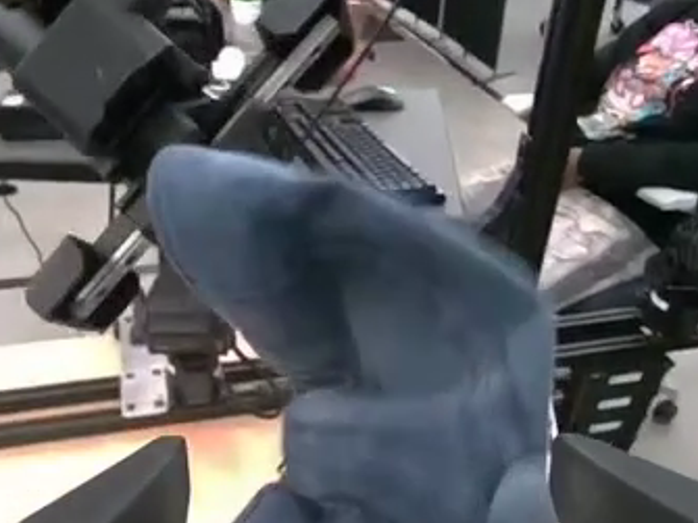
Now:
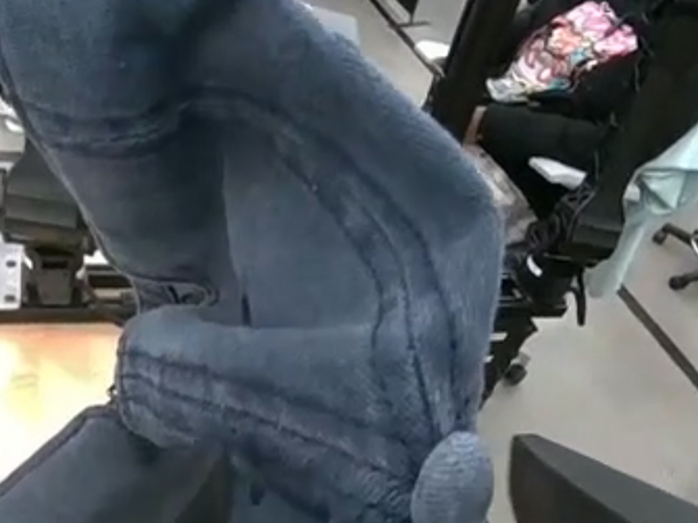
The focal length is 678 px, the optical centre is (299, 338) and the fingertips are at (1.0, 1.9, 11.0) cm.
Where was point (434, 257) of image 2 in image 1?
[502, 340]
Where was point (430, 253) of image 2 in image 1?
[498, 338]
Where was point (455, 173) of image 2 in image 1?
[509, 285]
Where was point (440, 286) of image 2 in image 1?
[506, 361]
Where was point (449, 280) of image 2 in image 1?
[511, 356]
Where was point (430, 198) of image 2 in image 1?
[495, 301]
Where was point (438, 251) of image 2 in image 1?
[504, 336]
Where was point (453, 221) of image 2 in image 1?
[512, 315]
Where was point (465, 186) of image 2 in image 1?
[515, 293]
